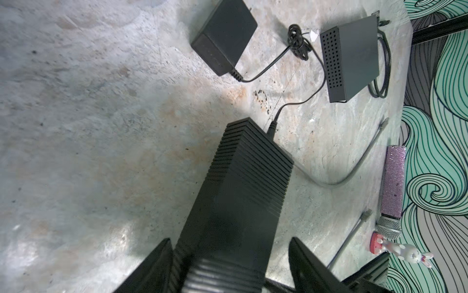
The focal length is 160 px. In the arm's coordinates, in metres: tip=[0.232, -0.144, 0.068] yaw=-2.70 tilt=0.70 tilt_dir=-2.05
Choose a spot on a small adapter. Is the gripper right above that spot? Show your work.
Small adapter: pixel (220, 43)
Where the gripper would land: (223, 240)
Error right in the image ≈ 0.018 m
Error up in the image ≈ 0.127 m
Image right, in the arm's axes = (cos(yaw), sin(yaw)) = (cos(-2.70), sin(-2.70)) = (-0.904, -0.427)
Image up, in the arm's axes = (-sin(yaw), cos(yaw)) = (0.427, -0.904)
Move = error right × image right + error up × image up = 0.018 × (-0.904, -0.427) + 0.127 × (0.427, -0.904) = (0.038, -0.122) m
Goal = tip + move = (0.232, -0.144) + (0.038, -0.122) = (0.270, -0.266) m
Distance to move = √(0.038² + (-0.122)²) = 0.128 m
Lined up (within 0.02 m)? 0.128 ≥ 0.02, so no
